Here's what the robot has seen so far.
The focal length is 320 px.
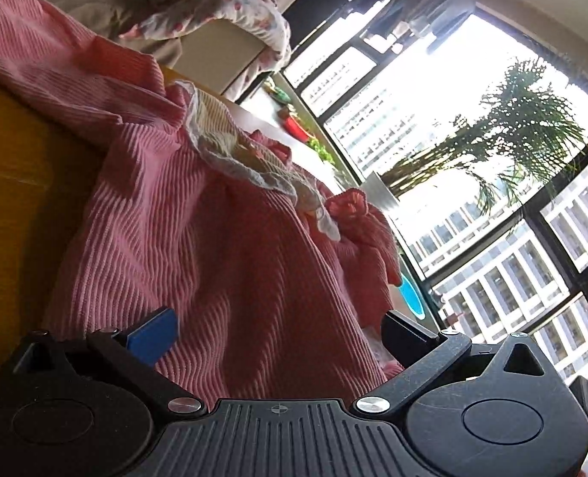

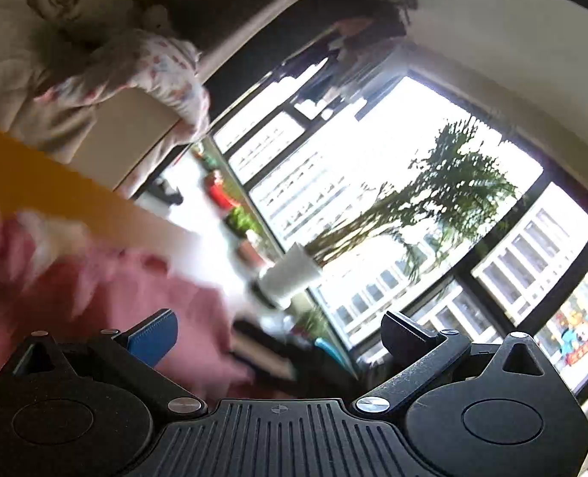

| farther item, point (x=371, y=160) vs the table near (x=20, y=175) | point (x=371, y=160) |
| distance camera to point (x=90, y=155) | 748 mm |
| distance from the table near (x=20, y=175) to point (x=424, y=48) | 3299 mm |
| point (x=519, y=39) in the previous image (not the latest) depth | 1717 mm |
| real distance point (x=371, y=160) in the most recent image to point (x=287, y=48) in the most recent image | 1337 mm |
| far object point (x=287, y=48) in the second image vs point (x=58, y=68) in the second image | point (x=287, y=48) in the second image |
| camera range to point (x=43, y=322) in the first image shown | 96 mm |
